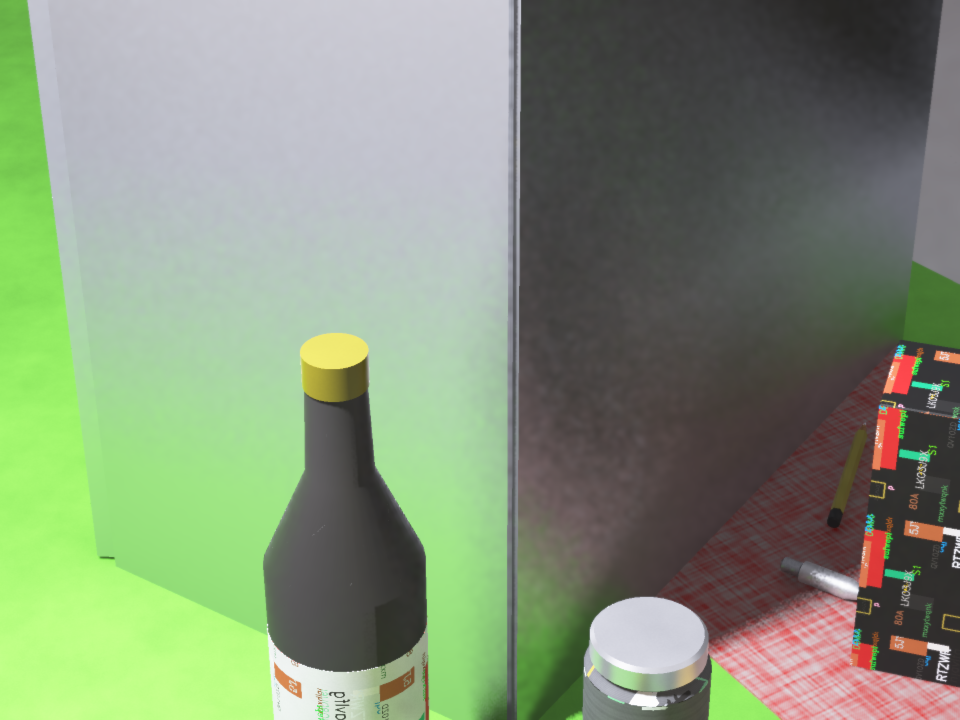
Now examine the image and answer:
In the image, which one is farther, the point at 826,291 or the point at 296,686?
the point at 826,291

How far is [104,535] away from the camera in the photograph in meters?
1.29

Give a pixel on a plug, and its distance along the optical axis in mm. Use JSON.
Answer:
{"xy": [821, 578], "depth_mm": 1268}

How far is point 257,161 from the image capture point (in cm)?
107.0

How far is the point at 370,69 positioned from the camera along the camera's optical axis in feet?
3.28

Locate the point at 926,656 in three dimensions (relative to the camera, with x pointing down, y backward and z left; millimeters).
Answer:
(165, -1196, -249)

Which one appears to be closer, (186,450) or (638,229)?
(638,229)

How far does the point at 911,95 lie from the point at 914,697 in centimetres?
40.6

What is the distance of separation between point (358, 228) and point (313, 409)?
0.14m

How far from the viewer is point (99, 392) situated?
1231 millimetres

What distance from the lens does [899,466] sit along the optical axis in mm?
1138

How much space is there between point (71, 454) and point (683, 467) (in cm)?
41.4

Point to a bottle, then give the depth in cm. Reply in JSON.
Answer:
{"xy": [344, 564], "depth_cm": 96.6}

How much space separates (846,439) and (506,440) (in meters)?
0.42

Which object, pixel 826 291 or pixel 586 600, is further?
pixel 826 291

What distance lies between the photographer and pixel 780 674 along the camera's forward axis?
47.69 inches

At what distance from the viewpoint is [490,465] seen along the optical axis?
3.522 feet

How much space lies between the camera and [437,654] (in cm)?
116.4

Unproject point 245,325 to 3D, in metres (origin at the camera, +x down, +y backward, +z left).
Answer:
(-0.018, -1.132, 0.124)
